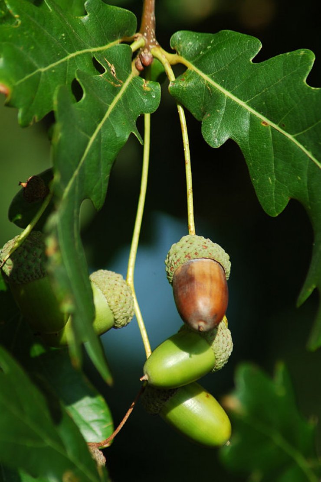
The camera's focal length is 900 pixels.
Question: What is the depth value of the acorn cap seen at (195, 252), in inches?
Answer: The camera is 10.4in from the acorn cap seen at (195, 252).

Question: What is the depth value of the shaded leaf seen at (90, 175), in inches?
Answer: The camera is 9.5in from the shaded leaf seen at (90, 175).

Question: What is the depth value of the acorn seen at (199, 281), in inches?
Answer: The camera is 9.8in from the acorn seen at (199, 281).

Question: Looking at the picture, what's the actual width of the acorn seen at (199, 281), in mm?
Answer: 16mm wide.

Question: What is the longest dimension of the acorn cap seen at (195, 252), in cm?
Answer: Estimated 1.8cm.

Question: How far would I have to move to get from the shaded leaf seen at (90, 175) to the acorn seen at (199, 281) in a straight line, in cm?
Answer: 4.2cm or so.

